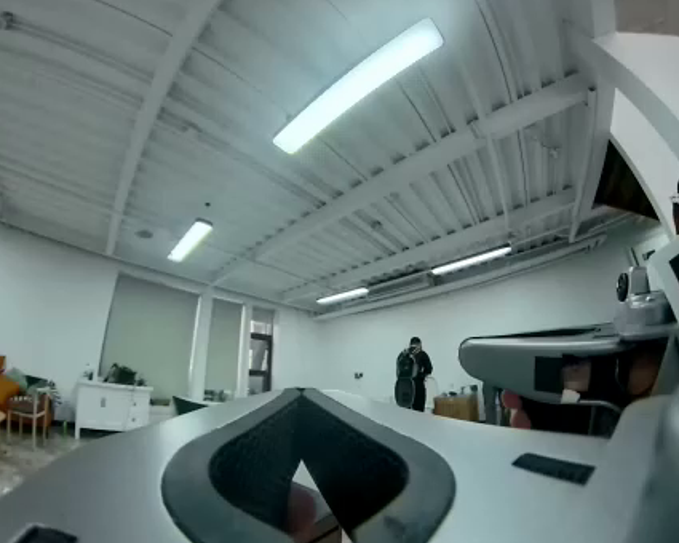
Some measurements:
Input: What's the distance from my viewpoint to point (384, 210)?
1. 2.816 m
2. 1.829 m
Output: 1
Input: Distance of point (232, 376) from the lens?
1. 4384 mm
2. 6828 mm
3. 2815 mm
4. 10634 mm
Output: 1
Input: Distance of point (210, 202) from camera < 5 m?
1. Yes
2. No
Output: 1
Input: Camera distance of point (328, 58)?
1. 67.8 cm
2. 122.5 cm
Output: 2
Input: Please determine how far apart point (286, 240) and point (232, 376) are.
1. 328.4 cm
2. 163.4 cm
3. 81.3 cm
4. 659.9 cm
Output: 1
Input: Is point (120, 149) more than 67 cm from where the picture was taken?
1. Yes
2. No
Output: 1
